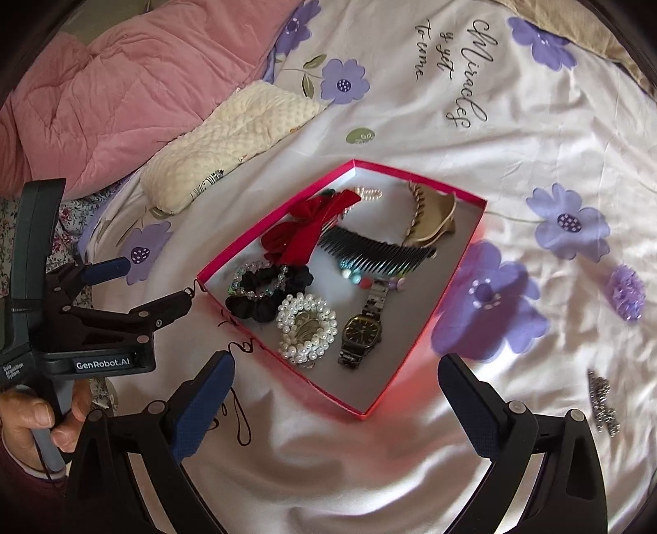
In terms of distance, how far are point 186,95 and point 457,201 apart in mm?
623

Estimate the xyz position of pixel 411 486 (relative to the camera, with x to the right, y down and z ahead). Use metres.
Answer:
(0.047, 0.124, 0.111)

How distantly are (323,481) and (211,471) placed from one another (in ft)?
0.28

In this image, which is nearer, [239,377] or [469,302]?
[239,377]

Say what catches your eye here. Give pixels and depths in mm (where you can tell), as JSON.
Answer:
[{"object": "shallow red box", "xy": [407, 177], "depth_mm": 325}, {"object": "purple flower clip", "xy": [626, 292]}, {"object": "watch", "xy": [361, 329], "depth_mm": 202}]

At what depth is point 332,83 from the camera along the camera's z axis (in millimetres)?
491

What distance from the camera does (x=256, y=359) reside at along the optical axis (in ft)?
0.60

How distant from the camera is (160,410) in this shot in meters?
0.06

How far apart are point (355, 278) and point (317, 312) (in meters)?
0.05

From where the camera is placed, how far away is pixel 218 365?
9.2 cm

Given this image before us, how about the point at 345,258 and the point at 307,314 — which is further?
the point at 345,258

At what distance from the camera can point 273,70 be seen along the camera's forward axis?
0.53 meters

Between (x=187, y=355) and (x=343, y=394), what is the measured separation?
14.1 centimetres

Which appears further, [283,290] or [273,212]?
[273,212]

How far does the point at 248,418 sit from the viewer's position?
0.16 metres

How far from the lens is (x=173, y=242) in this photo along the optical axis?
12.53 inches

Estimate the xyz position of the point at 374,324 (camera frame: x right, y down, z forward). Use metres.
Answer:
(0.033, 0.035, 0.204)

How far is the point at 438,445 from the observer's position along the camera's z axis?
133 mm
